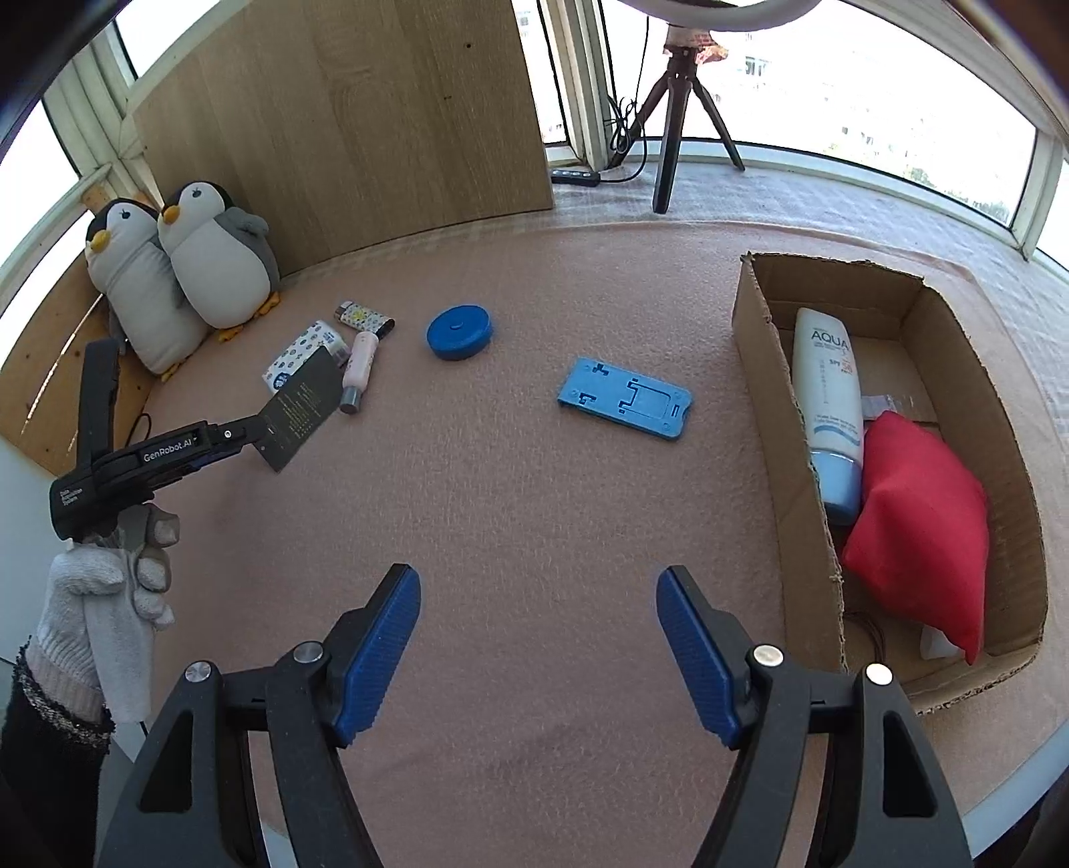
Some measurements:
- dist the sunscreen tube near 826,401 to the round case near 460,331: 0.244 m
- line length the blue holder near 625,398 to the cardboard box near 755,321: 0.091 m
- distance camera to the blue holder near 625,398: 0.240 m
